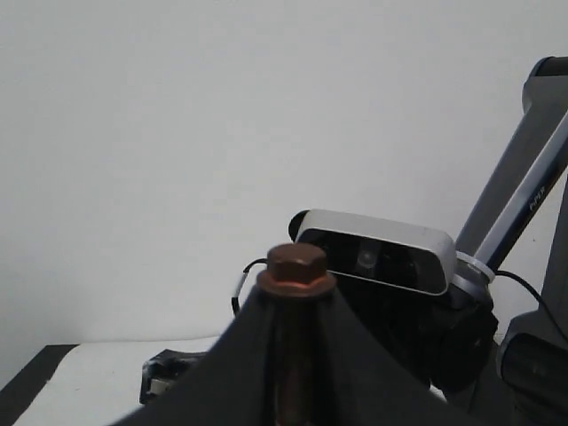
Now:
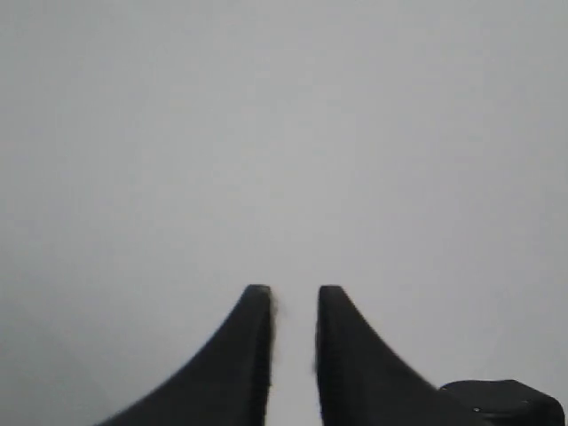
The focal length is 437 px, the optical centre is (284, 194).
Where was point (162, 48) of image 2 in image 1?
out of view
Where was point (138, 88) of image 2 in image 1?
out of view
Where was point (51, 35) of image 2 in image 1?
out of view
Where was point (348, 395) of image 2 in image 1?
on the gripper
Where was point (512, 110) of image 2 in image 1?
out of view
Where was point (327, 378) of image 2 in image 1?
on the gripper
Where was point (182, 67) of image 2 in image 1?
out of view
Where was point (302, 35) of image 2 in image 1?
out of view
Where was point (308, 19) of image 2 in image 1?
out of view
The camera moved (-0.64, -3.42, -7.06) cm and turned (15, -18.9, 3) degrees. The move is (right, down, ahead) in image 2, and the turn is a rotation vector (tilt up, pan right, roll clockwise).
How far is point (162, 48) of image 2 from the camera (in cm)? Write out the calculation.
Same point in image 1: out of view, so can't triangulate
Depth ≈ 30.6 cm
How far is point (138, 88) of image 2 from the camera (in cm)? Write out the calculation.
Same point in image 1: out of view, so can't triangulate
Depth ≈ 30.7 cm
